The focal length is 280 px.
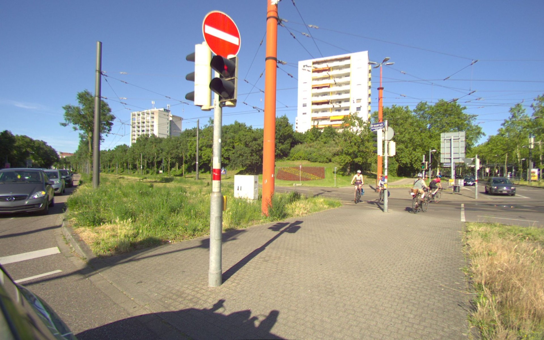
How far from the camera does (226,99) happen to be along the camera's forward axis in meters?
3.60

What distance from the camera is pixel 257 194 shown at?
13.0 metres

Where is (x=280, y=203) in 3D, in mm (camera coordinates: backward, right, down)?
(-9389, 433, 1101)

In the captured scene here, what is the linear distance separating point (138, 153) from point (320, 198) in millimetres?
70461

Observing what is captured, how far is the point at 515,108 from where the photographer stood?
5095cm

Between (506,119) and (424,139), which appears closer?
(506,119)

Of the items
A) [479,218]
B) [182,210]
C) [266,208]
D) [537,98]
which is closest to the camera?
[182,210]

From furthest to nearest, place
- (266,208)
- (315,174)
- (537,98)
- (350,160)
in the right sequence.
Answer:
1. (315,174)
2. (350,160)
3. (537,98)
4. (266,208)

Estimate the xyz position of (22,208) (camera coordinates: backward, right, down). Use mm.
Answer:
(-9229, -8000, 1249)

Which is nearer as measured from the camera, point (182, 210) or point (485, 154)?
point (182, 210)

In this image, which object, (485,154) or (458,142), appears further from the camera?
(485,154)

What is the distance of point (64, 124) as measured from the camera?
27.0 metres

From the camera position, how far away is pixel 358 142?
49.7m

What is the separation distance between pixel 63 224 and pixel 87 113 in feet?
73.1

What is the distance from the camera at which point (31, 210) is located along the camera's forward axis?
10032 mm

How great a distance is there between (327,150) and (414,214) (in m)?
49.1

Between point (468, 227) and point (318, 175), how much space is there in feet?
143

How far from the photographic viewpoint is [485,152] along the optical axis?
232 ft

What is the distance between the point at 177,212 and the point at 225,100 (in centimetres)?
635

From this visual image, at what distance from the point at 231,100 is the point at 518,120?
2521 inches

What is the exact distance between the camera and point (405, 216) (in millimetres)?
10157

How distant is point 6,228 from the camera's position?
693 cm

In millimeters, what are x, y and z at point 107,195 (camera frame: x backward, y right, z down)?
(-10720, -6076, 995)
